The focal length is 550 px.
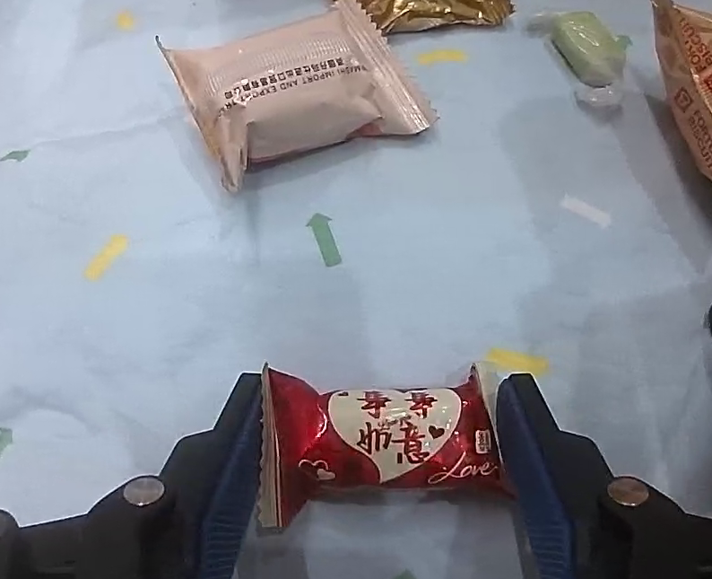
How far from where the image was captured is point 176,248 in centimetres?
14.3

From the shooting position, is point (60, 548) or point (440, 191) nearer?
point (60, 548)

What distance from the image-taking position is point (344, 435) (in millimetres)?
109

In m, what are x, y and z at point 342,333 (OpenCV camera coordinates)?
(-0.003, 0.011, 0.134)

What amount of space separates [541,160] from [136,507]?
0.131 m

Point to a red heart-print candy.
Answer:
[386,445]

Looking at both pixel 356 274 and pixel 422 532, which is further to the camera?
pixel 356 274

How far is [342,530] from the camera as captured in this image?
0.120 meters

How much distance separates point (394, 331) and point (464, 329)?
0.017 metres

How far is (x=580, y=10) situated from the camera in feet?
0.537

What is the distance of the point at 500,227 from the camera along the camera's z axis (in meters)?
0.141

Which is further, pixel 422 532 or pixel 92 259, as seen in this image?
pixel 92 259

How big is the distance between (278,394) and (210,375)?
0.026 m

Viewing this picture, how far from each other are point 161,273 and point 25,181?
6.3 centimetres

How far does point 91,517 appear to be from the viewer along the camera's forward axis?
0.237 ft

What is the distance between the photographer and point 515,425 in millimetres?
102

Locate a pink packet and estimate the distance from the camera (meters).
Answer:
[292,96], 0.129 meters

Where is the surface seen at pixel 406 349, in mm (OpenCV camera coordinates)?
(12, 15, 132)

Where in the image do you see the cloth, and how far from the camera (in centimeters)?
[34, 267], 14.3 centimeters

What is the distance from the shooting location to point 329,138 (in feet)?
0.466
